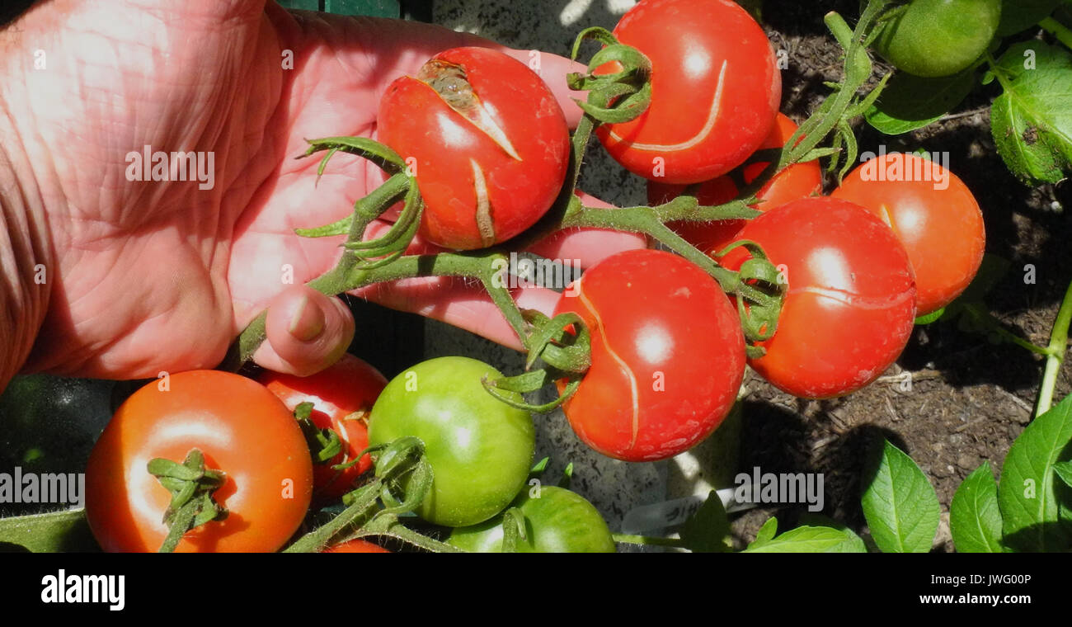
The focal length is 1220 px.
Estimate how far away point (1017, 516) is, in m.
0.315
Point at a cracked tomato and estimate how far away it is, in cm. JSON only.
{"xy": [653, 355], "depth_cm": 27.6}
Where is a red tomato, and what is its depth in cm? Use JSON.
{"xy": [225, 447], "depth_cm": 30.6}
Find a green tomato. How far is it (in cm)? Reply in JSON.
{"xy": [457, 436], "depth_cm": 32.3}
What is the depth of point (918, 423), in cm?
41.2
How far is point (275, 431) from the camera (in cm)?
31.4
